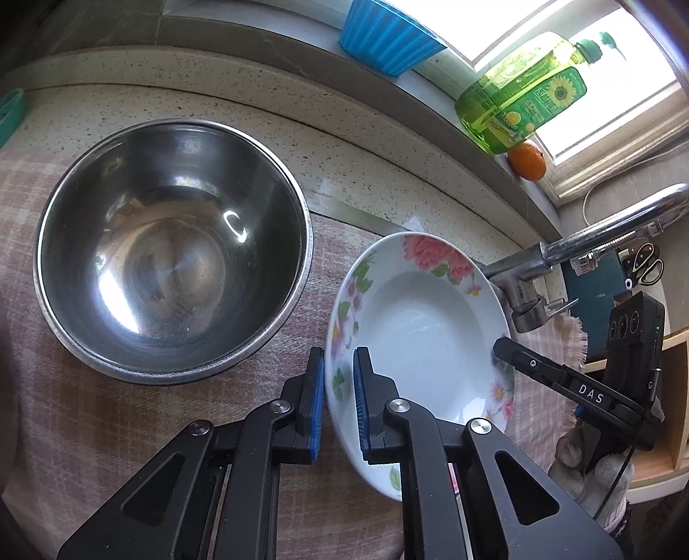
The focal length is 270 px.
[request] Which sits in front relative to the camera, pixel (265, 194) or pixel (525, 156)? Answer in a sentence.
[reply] Checking pixel (265, 194) against pixel (525, 156), the one with less depth is pixel (265, 194).
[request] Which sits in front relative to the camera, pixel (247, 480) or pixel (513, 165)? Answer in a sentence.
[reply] Checking pixel (247, 480) against pixel (513, 165), the one with less depth is pixel (247, 480).
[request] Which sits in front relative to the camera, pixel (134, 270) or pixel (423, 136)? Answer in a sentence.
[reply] Checking pixel (134, 270) against pixel (423, 136), the one with less depth is pixel (134, 270).
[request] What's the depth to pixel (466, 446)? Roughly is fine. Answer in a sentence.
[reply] From where the picture was taken, pixel (466, 446) is about 6 cm away.
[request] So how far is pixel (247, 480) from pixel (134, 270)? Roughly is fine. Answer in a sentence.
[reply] The 3D distance between pixel (247, 480) and pixel (134, 270) comes to 11 cm.
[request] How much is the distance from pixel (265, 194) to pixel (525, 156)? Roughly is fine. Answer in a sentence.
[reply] Pixel (265, 194) and pixel (525, 156) sit about 40 cm from each other.
